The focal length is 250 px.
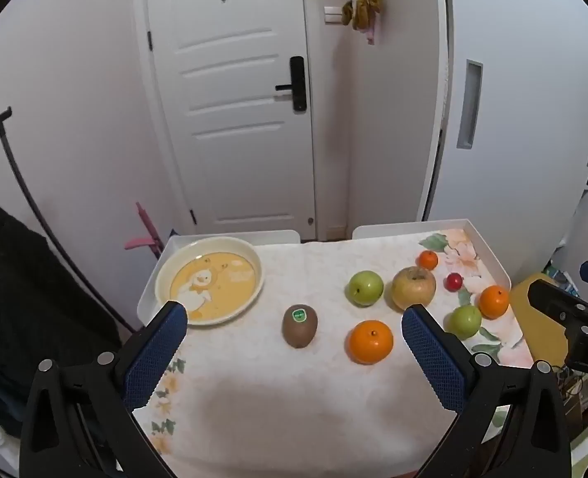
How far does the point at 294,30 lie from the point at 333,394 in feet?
4.105

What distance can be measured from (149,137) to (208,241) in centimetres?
94.9

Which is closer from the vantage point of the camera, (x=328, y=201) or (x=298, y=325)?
(x=298, y=325)

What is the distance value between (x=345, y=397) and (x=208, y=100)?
49.62 inches

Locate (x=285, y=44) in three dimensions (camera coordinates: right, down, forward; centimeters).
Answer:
(-4.1, -86.3, 89.1)

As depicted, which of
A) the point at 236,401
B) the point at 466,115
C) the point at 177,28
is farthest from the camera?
the point at 177,28

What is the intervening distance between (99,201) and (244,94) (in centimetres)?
79.0

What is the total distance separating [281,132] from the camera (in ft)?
3.867

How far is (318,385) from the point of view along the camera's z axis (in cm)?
29.1

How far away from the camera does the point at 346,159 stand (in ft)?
4.187

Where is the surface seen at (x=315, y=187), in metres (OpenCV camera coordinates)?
(0.119, -0.282, 1.388)

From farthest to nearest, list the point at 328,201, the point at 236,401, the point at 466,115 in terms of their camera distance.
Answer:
the point at 328,201
the point at 466,115
the point at 236,401

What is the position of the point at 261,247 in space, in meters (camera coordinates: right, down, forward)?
(-0.064, 0.017, 0.501)

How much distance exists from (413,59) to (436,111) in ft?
0.485

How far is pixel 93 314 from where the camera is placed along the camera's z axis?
0.485 meters

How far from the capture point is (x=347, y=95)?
1053 mm

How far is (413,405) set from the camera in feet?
0.819

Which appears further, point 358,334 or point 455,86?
point 455,86

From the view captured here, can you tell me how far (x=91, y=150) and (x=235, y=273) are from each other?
2.474 ft

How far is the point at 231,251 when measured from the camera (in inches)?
19.09

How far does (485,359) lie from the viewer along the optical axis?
0.200 feet

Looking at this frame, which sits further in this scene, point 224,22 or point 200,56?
point 200,56

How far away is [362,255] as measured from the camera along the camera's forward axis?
1.543 ft
